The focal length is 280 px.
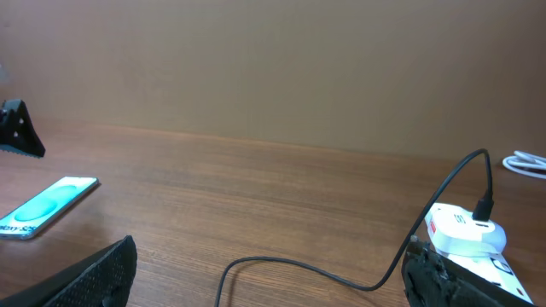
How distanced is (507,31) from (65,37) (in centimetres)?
92.0

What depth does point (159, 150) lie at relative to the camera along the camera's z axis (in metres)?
0.600

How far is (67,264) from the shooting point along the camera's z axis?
1.047ft

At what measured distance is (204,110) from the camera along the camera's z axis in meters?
0.658

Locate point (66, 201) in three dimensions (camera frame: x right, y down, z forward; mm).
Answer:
(-310, 75, 418)

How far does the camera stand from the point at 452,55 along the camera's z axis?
0.493 meters

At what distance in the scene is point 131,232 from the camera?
0.370 metres

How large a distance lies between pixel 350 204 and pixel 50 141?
26.53 inches

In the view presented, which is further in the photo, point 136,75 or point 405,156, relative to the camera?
point 136,75

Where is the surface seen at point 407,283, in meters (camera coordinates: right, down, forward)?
(0.046, 0.044, 0.092)

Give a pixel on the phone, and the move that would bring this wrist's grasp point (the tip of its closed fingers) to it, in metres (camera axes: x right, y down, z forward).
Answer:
[47, 207], offset (-0.328, 0.046, 0.308)

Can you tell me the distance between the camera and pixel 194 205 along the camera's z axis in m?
0.423

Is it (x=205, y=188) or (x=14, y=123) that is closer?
(x=14, y=123)

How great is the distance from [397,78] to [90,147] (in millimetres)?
665

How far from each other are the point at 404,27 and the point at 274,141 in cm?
34.0

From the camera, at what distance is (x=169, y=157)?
570 mm

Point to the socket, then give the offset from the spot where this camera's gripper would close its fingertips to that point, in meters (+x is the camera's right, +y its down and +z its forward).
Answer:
(465, 234), offset (0.209, 0.053, 0.199)

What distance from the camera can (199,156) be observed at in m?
0.575

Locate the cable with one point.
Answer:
(339,279)

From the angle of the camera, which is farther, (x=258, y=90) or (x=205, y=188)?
(x=258, y=90)
